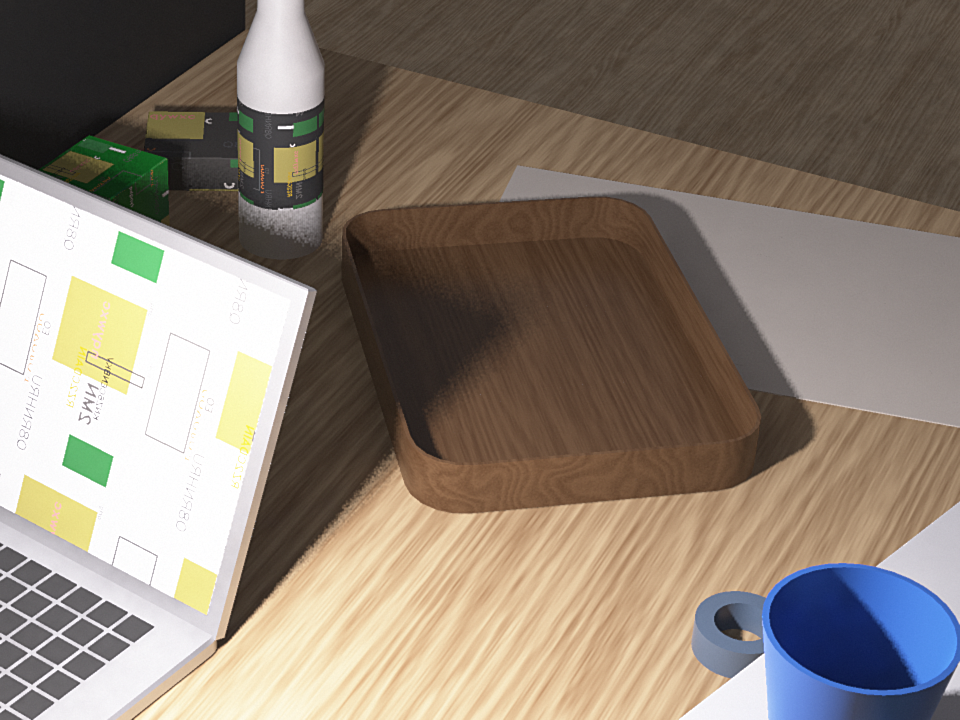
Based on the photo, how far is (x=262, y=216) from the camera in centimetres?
147.5

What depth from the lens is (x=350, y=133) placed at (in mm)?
1659

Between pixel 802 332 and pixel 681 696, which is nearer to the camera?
pixel 681 696

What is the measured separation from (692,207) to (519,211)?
153 mm

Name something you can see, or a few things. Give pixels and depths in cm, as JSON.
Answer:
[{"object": "box", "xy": [196, 149], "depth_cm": 156.3}]

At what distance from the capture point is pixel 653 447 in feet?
4.137

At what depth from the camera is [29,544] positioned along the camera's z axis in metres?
1.193

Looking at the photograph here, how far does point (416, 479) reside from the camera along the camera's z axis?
4.126ft

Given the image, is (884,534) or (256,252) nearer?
(884,534)

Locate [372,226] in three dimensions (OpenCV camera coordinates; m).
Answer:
(-0.076, -0.094, 1.488)

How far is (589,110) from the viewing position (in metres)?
3.819

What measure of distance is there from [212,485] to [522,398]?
0.287m

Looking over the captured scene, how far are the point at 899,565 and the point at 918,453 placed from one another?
0.251 metres

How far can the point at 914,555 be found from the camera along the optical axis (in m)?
1.103

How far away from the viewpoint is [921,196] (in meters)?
3.611

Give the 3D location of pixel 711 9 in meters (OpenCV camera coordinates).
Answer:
(0.465, -0.704, 4.225)

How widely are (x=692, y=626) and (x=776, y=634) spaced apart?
22.6 centimetres

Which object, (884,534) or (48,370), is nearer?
(48,370)
